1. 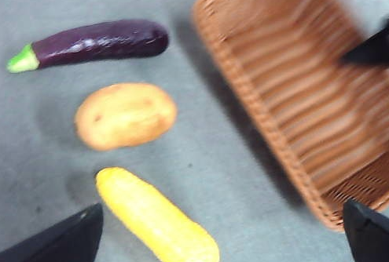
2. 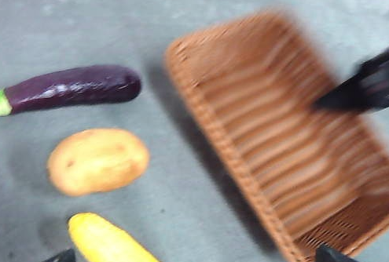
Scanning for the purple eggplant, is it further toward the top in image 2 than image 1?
no

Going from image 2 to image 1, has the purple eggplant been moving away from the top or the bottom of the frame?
the bottom

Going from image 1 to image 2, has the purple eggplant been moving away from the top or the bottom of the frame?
the top

